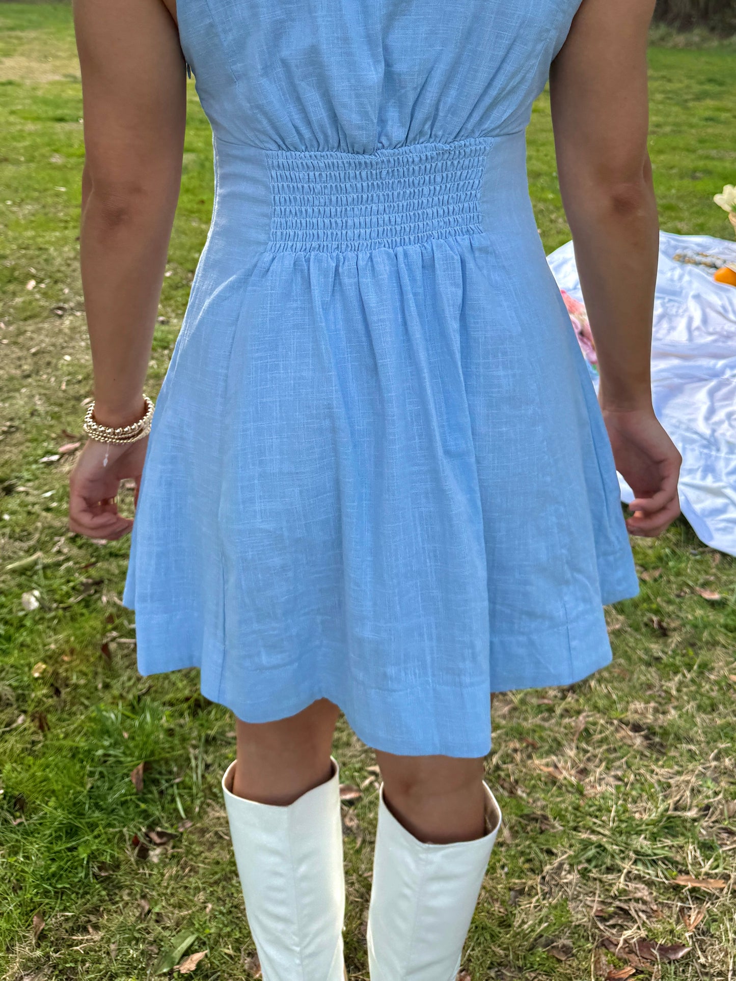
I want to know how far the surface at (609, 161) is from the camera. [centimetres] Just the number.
118.2
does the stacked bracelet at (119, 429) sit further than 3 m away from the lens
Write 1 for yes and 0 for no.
0
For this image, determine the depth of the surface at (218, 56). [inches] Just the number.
42.3
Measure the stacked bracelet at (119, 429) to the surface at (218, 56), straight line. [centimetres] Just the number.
39.4
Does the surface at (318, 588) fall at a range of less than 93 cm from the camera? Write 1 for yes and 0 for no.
0
